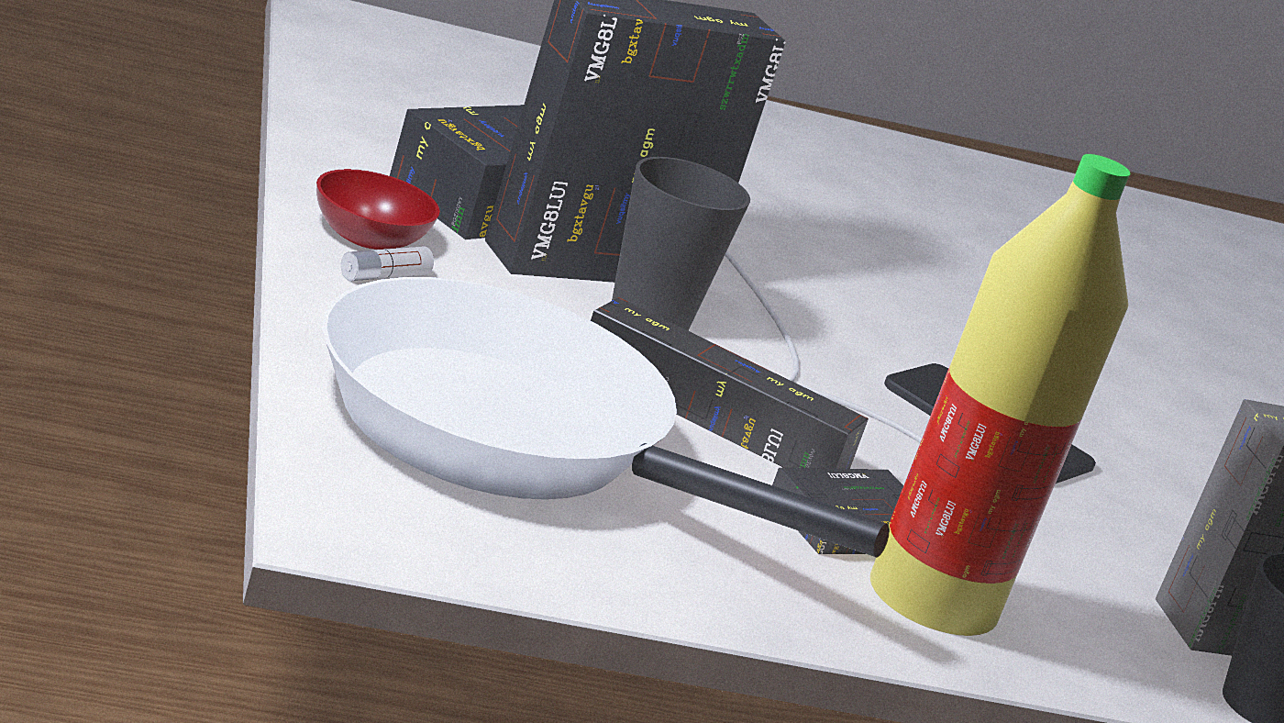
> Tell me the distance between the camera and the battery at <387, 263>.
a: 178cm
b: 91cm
a: 178cm
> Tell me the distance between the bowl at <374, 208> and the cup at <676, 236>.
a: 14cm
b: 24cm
b: 24cm
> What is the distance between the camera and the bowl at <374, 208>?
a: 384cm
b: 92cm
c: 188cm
c: 188cm
